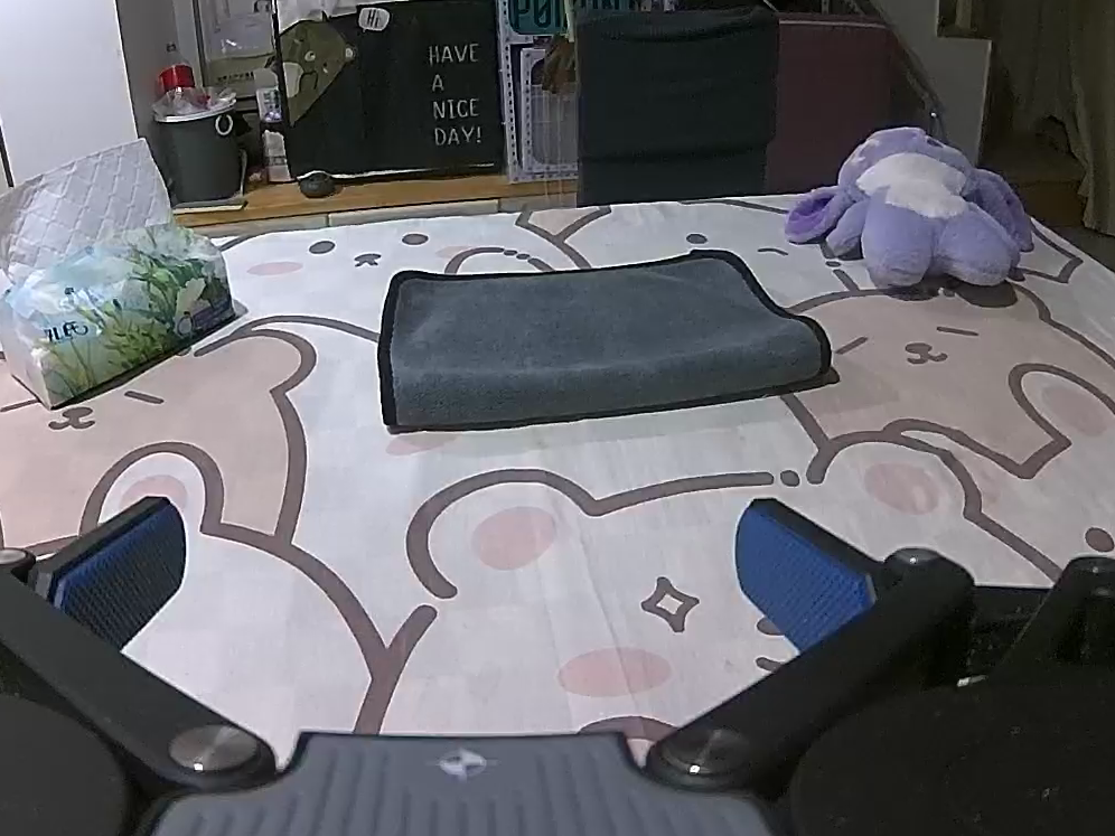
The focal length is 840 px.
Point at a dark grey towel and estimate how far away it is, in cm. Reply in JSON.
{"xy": [598, 340], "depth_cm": 57.1}
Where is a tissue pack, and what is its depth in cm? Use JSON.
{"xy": [116, 307], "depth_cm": 56.0}
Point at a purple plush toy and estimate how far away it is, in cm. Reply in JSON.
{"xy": [917, 223], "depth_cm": 61.1}
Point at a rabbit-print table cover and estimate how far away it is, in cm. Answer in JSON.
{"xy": [464, 536], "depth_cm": 42.8}
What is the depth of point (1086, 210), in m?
2.423
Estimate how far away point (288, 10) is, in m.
2.139
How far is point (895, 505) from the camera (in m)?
0.415
